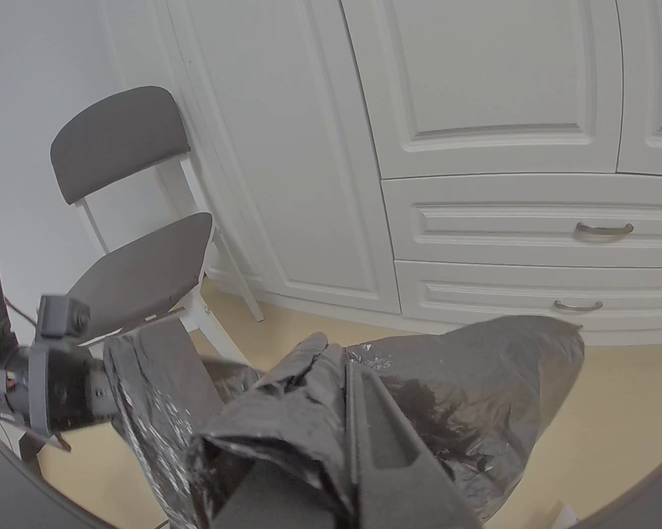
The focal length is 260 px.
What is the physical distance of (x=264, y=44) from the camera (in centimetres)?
35.6

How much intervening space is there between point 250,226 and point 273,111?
33.6cm

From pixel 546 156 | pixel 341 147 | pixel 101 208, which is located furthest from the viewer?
pixel 101 208

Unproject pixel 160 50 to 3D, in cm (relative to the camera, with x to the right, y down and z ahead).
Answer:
(-43.8, -51.8, 43.9)

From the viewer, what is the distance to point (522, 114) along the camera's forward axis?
0.273m

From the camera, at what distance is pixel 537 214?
0.352 metres

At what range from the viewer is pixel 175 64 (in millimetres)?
452

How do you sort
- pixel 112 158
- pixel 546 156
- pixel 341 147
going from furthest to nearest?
pixel 112 158 → pixel 341 147 → pixel 546 156

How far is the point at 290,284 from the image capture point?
789 millimetres

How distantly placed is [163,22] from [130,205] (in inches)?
25.02

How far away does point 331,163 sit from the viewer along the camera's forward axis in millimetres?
466

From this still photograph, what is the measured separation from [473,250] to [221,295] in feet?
3.215

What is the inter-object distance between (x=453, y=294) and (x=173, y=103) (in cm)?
79.8

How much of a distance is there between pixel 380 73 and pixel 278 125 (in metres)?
0.225

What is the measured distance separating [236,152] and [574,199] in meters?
0.682

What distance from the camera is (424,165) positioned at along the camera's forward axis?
39.2cm

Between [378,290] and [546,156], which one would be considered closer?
[546,156]

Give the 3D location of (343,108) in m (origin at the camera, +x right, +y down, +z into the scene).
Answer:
(0.020, -0.262, 0.386)

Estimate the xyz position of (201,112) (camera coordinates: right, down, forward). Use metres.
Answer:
(-0.314, -0.355, 0.513)

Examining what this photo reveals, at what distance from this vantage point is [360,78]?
13.44 inches

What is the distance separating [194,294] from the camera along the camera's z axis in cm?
37.1

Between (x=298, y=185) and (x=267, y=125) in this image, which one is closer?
(x=267, y=125)

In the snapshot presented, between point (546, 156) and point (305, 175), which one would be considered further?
point (305, 175)
